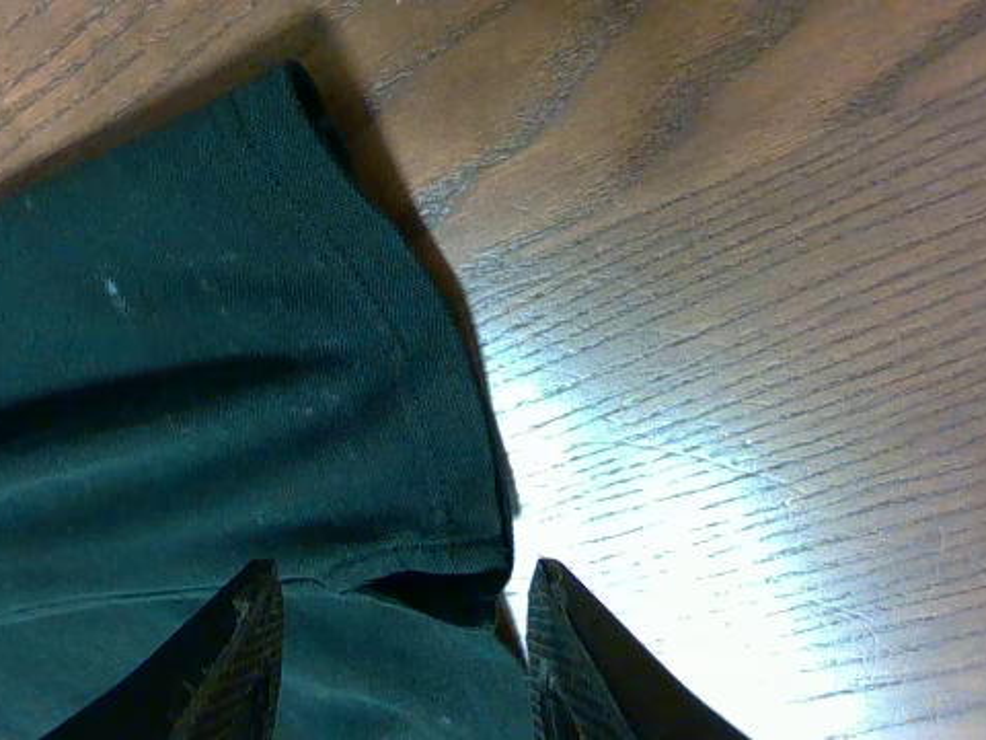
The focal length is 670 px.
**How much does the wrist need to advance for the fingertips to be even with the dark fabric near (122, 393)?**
Approximately 0.098 meters.

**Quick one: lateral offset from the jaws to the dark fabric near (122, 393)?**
Roughly 0.082 meters left.

